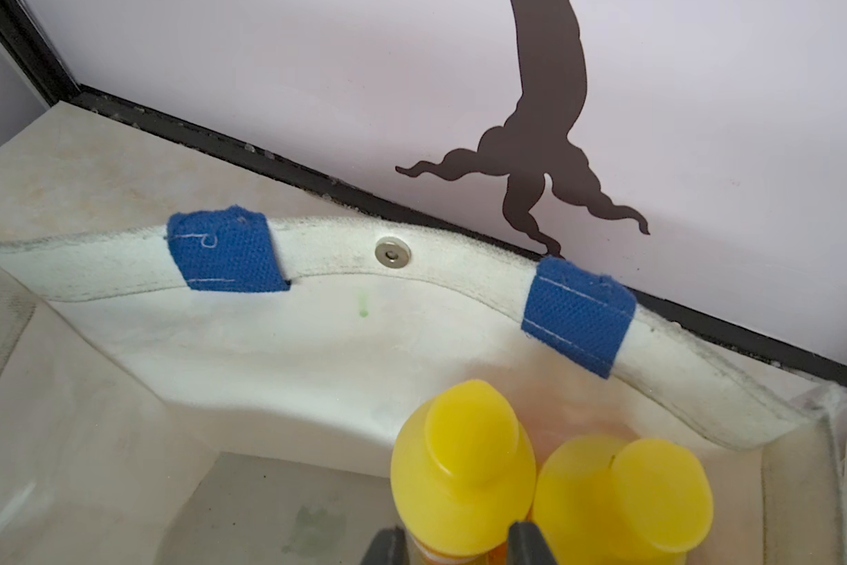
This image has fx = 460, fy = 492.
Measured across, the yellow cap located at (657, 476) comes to 26 millimetres.
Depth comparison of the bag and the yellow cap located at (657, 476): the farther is the bag.
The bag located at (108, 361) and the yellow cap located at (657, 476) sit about 245 millimetres from each other.
